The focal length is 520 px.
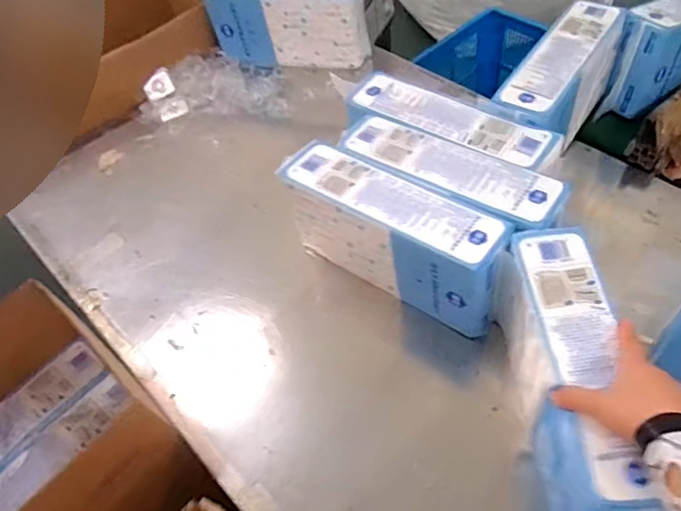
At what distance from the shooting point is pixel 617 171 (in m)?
0.974

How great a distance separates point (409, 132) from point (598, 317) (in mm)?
366

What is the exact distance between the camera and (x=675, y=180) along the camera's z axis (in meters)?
0.810

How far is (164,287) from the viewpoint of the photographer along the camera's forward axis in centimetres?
83.1

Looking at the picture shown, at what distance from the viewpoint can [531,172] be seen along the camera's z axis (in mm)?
642

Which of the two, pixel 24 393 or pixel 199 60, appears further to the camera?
pixel 199 60

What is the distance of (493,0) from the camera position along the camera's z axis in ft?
7.127

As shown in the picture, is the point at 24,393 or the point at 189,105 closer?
the point at 24,393

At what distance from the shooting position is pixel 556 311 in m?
0.523

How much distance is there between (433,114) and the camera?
756 millimetres

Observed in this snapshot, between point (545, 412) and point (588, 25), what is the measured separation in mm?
638

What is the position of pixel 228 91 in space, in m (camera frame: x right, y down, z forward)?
(-0.219, -0.326, 1.085)

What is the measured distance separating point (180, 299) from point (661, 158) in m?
0.802

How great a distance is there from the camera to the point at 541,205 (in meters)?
0.610

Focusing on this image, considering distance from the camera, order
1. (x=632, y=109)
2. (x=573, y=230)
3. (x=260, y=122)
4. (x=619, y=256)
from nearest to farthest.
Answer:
1. (x=573, y=230)
2. (x=619, y=256)
3. (x=632, y=109)
4. (x=260, y=122)

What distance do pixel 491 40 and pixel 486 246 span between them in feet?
4.615

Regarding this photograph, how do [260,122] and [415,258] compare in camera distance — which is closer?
[415,258]

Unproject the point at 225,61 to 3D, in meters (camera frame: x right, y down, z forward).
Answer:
(-0.233, -0.400, 1.130)

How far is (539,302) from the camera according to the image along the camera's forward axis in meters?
0.535

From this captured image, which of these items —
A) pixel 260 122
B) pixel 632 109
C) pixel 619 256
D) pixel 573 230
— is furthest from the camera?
pixel 260 122

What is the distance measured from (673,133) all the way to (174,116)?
902 mm

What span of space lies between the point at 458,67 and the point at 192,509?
1659 millimetres

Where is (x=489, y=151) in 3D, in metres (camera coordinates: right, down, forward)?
(0.201, -0.139, 0.689)
